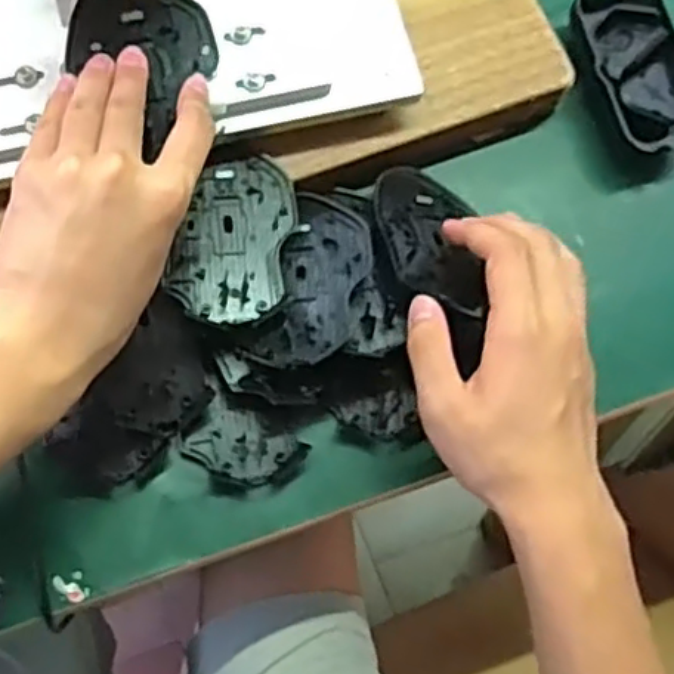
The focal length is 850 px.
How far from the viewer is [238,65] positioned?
47.7 centimetres

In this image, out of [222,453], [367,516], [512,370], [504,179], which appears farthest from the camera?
[367,516]

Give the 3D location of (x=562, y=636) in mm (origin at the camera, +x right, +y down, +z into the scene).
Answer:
(104, 142, 410)

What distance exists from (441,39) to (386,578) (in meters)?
0.816

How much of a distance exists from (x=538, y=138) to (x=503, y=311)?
177 millimetres

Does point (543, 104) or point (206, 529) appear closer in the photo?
point (206, 529)

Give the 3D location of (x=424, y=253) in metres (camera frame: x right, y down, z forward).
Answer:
(0.044, -0.043, 0.491)

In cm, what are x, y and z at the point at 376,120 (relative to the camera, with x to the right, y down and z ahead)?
(1.8, -12.3, 52.9)

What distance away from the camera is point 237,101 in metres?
0.472

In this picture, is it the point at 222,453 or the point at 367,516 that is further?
the point at 367,516

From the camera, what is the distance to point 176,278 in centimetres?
46.1

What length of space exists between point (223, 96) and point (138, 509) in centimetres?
22.9

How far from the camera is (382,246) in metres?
0.492

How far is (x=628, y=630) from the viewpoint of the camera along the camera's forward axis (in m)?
0.409

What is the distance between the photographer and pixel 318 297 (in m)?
0.474

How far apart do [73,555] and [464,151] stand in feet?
1.095

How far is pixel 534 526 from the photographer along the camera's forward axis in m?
0.417

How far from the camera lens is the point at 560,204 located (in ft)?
1.824

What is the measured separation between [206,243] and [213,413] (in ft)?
0.309

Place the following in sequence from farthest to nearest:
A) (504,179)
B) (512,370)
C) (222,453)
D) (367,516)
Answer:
(367,516), (504,179), (222,453), (512,370)

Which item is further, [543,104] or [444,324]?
[543,104]

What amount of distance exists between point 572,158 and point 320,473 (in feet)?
0.813

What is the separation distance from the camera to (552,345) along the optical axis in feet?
1.415
